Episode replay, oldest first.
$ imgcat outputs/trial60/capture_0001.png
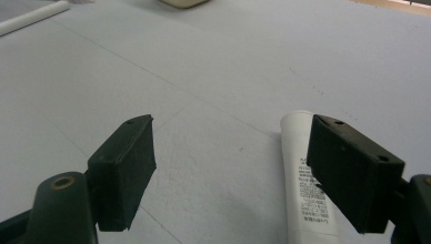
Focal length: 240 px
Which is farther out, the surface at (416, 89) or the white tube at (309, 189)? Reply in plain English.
Between the surface at (416, 89) and the white tube at (309, 189), the object deeper in the scene is the surface at (416, 89).

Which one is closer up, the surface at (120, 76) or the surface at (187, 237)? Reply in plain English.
Of the surface at (120, 76) and the surface at (187, 237), the lower depth value goes to the surface at (187, 237).

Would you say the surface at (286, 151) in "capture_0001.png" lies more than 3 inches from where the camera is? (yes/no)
Yes

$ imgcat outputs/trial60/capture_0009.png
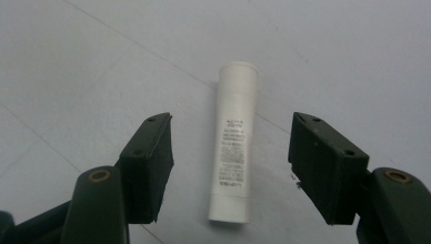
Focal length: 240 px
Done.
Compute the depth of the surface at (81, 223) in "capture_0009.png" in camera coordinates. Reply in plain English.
The surface at (81, 223) in "capture_0009.png" appears at a camera distance of 2.0 inches.

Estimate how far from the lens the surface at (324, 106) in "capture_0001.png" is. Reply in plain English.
The distance between the lens and the surface at (324, 106) in "capture_0001.png" is 7.8 inches.

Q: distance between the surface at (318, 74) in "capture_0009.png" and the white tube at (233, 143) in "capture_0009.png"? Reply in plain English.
Measured in 3D, the distance from the surface at (318, 74) in "capture_0009.png" to the white tube at (233, 143) in "capture_0009.png" is 3.4 inches.

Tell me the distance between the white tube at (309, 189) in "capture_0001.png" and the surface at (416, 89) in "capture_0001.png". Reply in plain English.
Measured in 3D, the distance from the white tube at (309, 189) in "capture_0001.png" to the surface at (416, 89) in "capture_0001.png" is 6.7 inches.

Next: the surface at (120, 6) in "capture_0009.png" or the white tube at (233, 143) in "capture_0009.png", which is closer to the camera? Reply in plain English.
In the comparison between the surface at (120, 6) in "capture_0009.png" and the white tube at (233, 143) in "capture_0009.png", the closer to the camera is the white tube at (233, 143) in "capture_0009.png".

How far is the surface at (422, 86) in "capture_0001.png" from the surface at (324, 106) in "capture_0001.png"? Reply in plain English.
From the surface at (422, 86) in "capture_0001.png" to the surface at (324, 106) in "capture_0001.png" it is 3.9 inches.

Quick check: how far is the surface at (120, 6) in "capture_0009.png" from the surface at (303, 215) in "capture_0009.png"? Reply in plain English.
The 3D distance between the surface at (120, 6) in "capture_0009.png" and the surface at (303, 215) in "capture_0009.png" comes to 8.0 inches.

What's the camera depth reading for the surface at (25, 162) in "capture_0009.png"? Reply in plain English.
The distance from the camera to the surface at (25, 162) in "capture_0009.png" comes out to 5.8 inches.

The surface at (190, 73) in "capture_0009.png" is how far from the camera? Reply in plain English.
Seen from the camera, the surface at (190, 73) in "capture_0009.png" lies at a depth of 6.7 inches.

